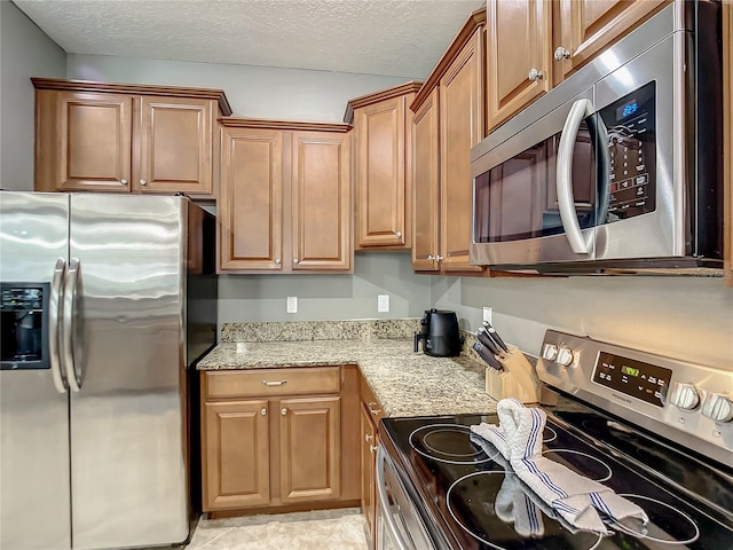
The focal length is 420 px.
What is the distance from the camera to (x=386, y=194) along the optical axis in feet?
7.91

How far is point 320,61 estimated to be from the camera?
2693 millimetres

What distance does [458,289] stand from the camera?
2.52 metres

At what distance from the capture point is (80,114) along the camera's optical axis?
234 centimetres

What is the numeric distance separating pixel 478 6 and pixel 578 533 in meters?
2.31

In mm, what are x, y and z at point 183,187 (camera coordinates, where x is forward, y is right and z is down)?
(2424, -1055, -506)

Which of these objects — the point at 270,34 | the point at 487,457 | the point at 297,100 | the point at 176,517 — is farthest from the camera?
the point at 297,100

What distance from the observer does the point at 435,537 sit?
80 centimetres

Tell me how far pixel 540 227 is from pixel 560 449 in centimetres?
57

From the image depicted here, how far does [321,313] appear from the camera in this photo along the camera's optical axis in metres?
2.87

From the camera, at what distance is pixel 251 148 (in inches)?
98.7

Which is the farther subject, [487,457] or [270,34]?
[270,34]

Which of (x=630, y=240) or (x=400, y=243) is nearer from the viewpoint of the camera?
(x=630, y=240)

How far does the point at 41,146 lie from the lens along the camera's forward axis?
2299 millimetres

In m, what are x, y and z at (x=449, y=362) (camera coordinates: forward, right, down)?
(2.16, 0.43, 0.45)

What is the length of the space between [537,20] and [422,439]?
113cm

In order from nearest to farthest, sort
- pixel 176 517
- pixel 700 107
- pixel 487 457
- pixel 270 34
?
pixel 700 107
pixel 487 457
pixel 176 517
pixel 270 34

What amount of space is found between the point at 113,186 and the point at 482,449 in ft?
7.66

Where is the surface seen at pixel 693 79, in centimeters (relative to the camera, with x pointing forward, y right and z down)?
(65, 51, -30)

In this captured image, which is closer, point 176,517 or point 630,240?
point 630,240

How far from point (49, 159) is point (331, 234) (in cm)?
160

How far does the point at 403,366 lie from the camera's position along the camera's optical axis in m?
2.09

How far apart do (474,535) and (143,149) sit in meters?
2.49
